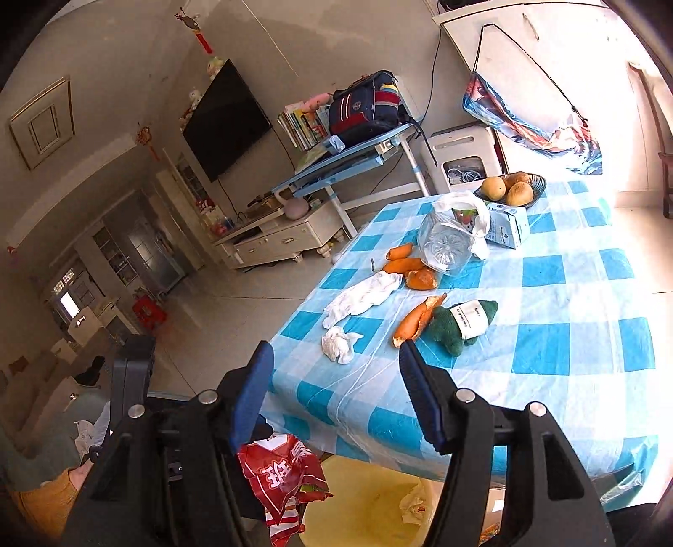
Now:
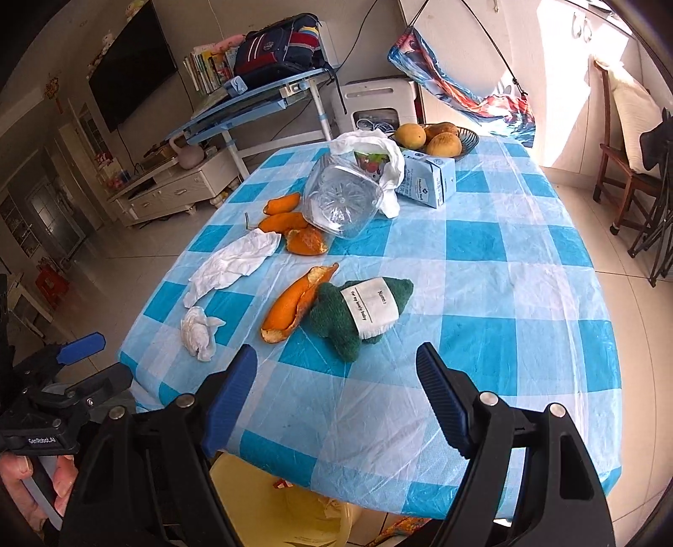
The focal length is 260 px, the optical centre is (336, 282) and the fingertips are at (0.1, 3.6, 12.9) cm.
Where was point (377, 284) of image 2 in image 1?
[474, 304]
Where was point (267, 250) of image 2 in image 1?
[392, 287]
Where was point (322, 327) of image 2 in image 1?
[437, 333]
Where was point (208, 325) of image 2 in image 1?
[348, 338]
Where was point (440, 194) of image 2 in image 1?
[517, 237]
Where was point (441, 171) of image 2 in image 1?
[515, 219]
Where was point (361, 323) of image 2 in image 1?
[463, 328]
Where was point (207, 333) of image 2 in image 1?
[347, 344]
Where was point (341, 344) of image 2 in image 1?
[450, 344]
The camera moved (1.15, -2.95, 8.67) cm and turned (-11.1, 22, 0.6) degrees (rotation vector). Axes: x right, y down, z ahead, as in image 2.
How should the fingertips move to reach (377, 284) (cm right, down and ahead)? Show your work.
Match in image 1: (474, 304)
Lens distortion: too large to triangulate
Depth by eye ≈ 17.7 cm
Right of the camera = (x - centre x) × depth / focal length = (377 - 336) × 17.7 / 260 = 2.8 cm
Down from the camera = (y - centre y) × depth / focal length = (284 - 282) × 17.7 / 260 = 0.1 cm
Offset = (right, down, depth) - fingertips = (2.8, 0.1, 17.7) - (0.1, 3.6, 12.9) = (2.7, -3.5, 4.8) cm
If I closed now, would that point be between the fingertips? no
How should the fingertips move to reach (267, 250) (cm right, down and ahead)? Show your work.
Match in image 1: (392, 287)
Lens distortion: too large to triangulate
Depth by eye ≈ 25.6 cm
Right of the camera ≈ -7.0 cm
Down from the camera ≈ -3.2 cm
Offset = (right, down, depth) - fingertips = (-7.0, -3.2, 25.6) - (0.1, 3.6, 12.9) = (-7.1, -6.8, 12.7) cm
If I closed now, would that point be between the fingertips? no
